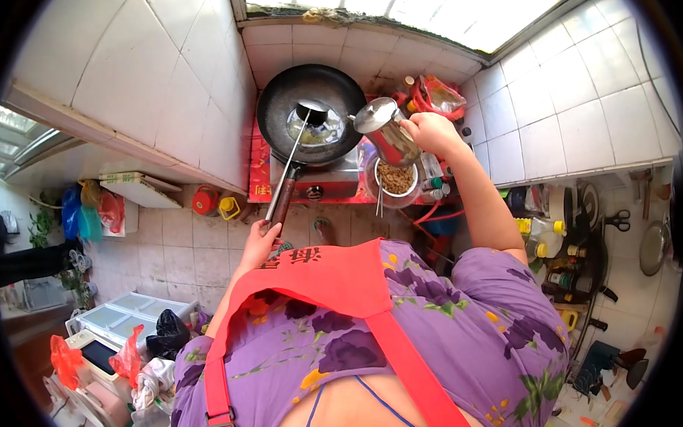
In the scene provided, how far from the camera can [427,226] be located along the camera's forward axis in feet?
4.425

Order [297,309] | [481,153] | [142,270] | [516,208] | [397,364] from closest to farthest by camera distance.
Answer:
[397,364]
[297,309]
[516,208]
[481,153]
[142,270]

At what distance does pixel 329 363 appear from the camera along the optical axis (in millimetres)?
178

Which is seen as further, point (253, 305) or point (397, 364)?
point (253, 305)

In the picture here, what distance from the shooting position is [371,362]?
0.172 metres

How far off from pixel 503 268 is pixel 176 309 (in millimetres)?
1454

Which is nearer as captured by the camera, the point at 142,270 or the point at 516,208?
the point at 516,208

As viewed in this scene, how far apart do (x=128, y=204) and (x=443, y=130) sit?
1855mm

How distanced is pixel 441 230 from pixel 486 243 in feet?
3.682

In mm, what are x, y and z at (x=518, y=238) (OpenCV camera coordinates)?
(300, 45, 306)

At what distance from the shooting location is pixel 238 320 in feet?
0.767

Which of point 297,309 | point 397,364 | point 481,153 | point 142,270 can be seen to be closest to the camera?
point 397,364

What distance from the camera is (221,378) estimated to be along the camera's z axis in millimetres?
171

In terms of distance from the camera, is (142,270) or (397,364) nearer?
(397,364)

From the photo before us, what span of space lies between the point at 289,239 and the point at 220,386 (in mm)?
1209

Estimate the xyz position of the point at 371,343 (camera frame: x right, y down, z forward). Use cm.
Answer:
(2.8, 12.0, 18.9)

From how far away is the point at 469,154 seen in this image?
339 mm

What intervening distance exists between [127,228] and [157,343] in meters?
1.017

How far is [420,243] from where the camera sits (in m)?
1.484

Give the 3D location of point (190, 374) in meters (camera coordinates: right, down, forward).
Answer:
(-0.175, 0.191, 0.178)

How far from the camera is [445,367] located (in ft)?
0.474

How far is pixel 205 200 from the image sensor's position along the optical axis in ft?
3.308

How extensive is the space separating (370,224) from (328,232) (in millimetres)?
274
